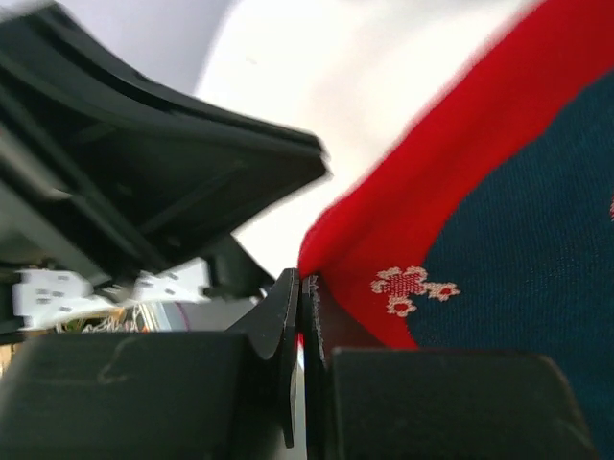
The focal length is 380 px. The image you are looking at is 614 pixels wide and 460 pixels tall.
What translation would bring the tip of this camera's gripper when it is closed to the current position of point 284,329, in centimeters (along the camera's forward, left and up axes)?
(-6.2, 0.3, -0.5)

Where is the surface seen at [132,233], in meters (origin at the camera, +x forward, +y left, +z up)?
(0.140, 0.066, -0.001)

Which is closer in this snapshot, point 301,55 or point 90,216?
point 90,216

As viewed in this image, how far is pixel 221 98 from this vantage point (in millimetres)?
370

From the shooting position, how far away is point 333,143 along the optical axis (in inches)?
11.29

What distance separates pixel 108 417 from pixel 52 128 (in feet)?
0.40

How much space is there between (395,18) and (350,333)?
25.5 centimetres

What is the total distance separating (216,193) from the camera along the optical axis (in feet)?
0.51

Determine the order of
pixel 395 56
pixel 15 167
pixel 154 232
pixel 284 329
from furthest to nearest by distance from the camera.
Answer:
pixel 395 56, pixel 154 232, pixel 15 167, pixel 284 329

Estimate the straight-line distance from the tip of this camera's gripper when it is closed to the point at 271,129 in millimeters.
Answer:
62

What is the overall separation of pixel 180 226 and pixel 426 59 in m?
0.20

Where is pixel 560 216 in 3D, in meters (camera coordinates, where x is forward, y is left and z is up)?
(0.163, -0.110, 0.006)

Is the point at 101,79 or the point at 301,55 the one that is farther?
the point at 301,55

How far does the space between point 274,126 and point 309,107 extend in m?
0.15

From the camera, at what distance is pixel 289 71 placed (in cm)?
31.5

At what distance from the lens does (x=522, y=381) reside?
32mm

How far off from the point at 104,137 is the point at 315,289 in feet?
0.29

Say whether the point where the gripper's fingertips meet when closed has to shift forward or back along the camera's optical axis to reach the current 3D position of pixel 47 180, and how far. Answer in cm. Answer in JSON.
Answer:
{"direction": "back", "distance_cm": 2.6}

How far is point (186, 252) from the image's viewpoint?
15.9 cm

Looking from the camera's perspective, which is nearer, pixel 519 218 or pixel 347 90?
pixel 519 218

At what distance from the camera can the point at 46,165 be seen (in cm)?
12.1

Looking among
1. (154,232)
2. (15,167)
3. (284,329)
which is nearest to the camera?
(284,329)

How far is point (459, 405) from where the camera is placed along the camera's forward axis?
3.1 centimetres

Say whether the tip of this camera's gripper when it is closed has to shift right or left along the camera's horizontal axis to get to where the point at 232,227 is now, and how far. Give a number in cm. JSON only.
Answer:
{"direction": "left", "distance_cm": 3.0}

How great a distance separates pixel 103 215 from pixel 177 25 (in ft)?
1.70

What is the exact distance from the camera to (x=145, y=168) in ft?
0.45

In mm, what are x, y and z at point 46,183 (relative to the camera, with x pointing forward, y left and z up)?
(125, 88, 15)
